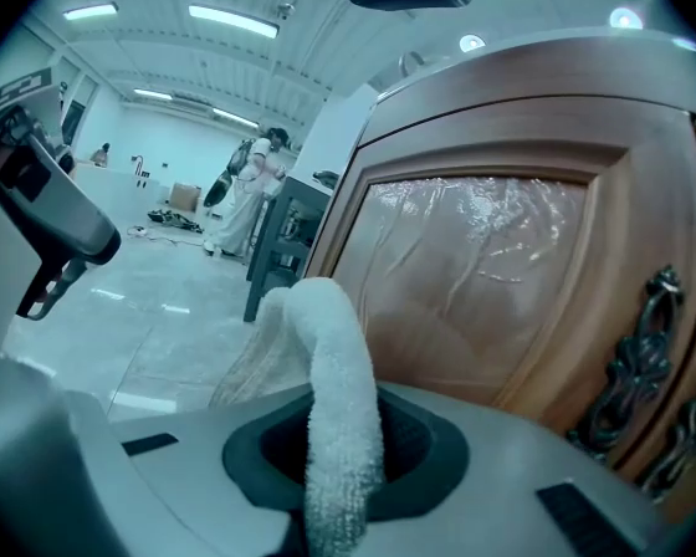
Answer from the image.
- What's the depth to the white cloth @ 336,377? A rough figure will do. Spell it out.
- Seven centimetres
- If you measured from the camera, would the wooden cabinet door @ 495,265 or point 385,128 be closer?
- The wooden cabinet door @ 495,265
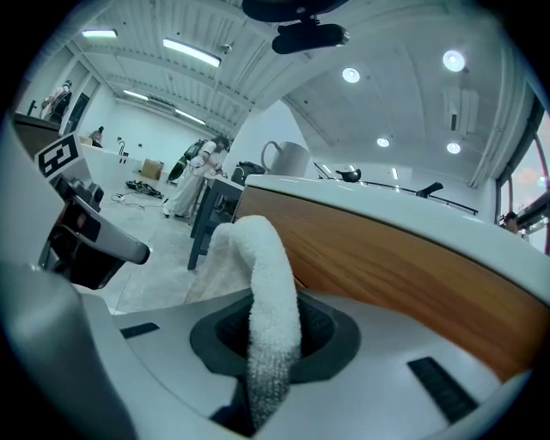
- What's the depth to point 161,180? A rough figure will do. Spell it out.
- Four hundred three centimetres
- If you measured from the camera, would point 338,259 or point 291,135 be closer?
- Point 338,259
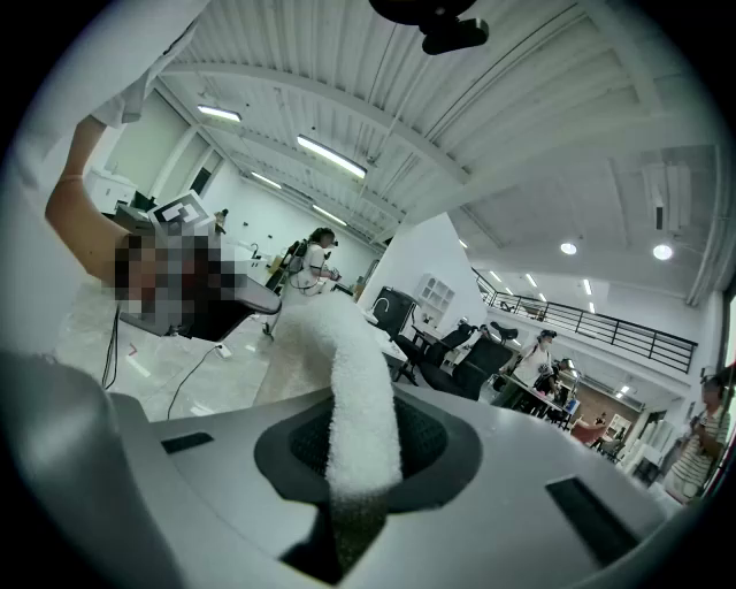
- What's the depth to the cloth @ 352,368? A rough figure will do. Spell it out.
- Seven centimetres
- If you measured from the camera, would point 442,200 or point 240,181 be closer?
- Point 442,200
